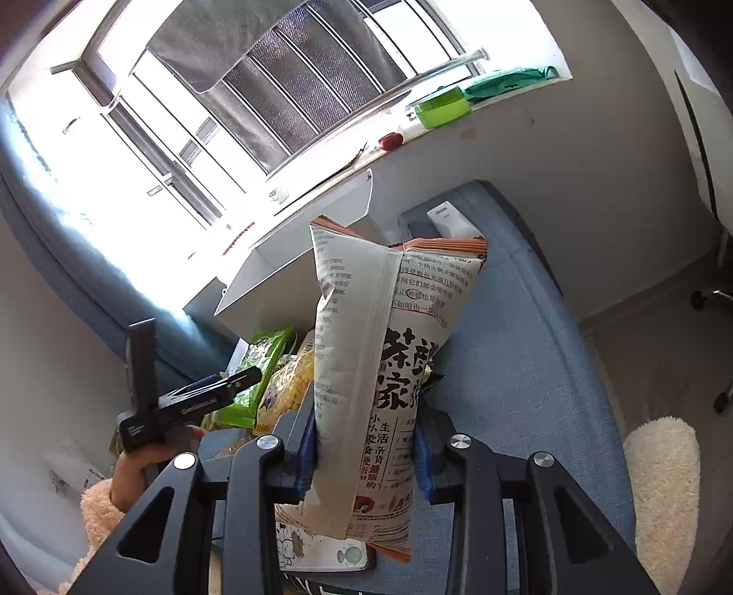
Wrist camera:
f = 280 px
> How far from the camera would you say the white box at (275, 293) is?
Approx. 0.359 metres.
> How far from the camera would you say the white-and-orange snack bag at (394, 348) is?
Approx. 0.085 metres.
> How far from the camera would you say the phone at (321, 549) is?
Approx. 0.174 metres.
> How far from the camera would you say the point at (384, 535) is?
Approx. 0.090 metres.
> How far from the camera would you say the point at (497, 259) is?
Approx. 0.288 metres.
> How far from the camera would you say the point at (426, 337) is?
Approx. 0.085 metres.
